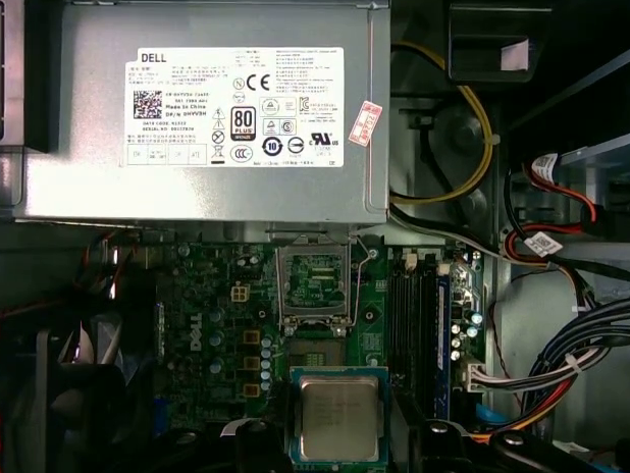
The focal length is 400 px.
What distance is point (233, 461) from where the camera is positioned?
97mm

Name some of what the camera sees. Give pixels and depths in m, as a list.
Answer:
- cpu (339, 418): 0.149 m
- grey power supply (205, 111): 0.143 m

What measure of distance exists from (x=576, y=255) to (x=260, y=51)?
17.8 cm

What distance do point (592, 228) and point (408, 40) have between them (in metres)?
0.135

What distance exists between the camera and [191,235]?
287 mm

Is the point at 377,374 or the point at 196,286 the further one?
the point at 196,286

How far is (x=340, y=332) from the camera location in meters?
0.280

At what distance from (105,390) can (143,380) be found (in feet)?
0.155

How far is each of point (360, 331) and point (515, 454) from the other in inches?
7.34

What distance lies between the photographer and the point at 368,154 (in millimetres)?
142

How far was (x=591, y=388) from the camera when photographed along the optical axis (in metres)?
0.298

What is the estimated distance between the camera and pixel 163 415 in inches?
11.05

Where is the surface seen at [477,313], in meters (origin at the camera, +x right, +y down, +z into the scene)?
(0.112, 0.053, 0.276)

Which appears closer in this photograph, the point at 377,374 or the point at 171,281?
the point at 377,374

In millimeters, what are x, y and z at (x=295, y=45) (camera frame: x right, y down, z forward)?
(-7, -68, 142)

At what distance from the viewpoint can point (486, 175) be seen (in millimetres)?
293

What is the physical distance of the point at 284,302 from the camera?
0.281 m

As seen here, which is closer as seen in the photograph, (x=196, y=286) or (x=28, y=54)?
(x=28, y=54)
